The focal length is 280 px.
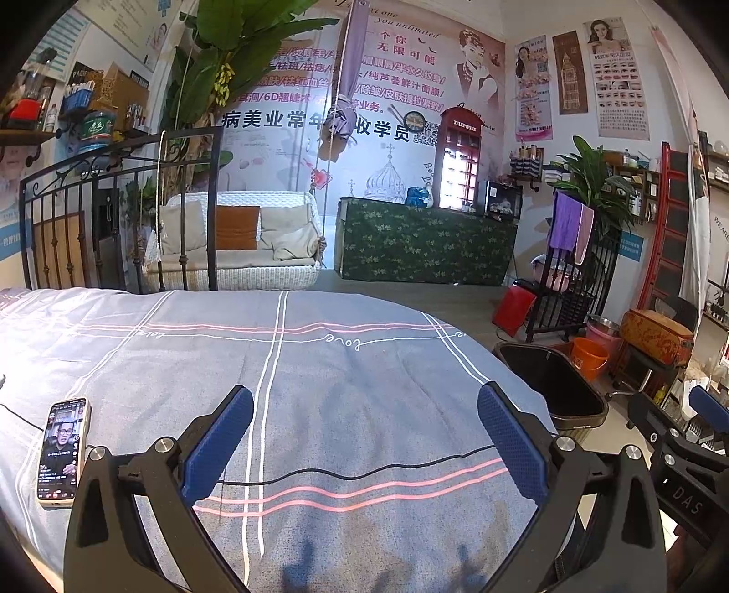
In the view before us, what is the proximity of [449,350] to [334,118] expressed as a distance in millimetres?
2369

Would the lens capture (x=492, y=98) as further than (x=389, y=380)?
Yes

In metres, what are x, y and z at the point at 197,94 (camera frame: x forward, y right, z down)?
(1.329, -1.247, -1.576)

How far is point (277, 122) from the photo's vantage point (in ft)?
7.26

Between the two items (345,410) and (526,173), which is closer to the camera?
(345,410)

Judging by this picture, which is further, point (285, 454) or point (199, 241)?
point (199, 241)

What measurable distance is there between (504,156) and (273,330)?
360.2cm

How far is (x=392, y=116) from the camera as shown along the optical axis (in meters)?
2.45

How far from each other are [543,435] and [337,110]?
2.66 metres

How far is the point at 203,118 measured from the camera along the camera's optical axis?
159.8cm

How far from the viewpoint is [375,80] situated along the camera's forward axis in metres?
2.25

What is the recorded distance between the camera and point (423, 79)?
2.34 m

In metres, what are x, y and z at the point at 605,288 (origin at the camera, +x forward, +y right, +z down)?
(1.757, 2.076, -0.164)

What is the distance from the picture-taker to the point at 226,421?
0.269ft

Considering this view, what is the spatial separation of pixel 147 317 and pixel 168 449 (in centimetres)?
57.9

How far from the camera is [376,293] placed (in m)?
2.31

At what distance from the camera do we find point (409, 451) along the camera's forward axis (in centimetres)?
25.7

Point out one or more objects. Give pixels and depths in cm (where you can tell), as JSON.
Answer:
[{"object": "thin black cable", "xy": [374, 470]}, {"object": "bed", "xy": [342, 365], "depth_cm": 41.8}, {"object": "phone", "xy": [63, 451]}]
